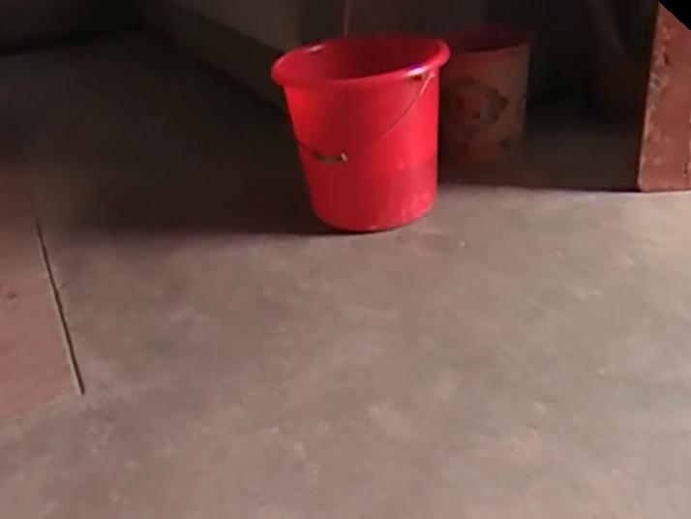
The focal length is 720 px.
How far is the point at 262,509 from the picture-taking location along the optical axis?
36.40 inches

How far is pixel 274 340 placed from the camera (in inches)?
49.15

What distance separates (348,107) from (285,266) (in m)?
0.34

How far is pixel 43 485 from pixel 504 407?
2.156 feet

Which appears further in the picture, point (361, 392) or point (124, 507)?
point (361, 392)

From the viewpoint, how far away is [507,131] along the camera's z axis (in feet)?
5.72

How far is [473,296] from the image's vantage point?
1.30 meters

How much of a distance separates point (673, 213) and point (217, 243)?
971mm

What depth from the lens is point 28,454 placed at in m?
1.05

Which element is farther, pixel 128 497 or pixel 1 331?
pixel 1 331

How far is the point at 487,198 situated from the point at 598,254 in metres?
0.38

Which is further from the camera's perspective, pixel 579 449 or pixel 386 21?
pixel 386 21

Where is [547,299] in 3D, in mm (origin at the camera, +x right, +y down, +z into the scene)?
(356, 71, 1266)

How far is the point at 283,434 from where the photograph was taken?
1048 millimetres

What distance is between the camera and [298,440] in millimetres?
1028

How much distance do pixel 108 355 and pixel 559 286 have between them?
0.81 m

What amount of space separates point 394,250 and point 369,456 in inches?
22.99

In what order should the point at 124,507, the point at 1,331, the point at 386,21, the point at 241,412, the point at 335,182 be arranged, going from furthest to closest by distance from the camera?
the point at 386,21
the point at 335,182
the point at 1,331
the point at 241,412
the point at 124,507

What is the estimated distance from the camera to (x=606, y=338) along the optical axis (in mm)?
1147

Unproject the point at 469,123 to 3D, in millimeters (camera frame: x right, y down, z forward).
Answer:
(300, -328, 1729)

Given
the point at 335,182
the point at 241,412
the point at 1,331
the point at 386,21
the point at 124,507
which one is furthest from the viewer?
the point at 386,21

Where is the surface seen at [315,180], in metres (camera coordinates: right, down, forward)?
(-0.065, -0.168, 1.525)

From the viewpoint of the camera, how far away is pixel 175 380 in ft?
3.87
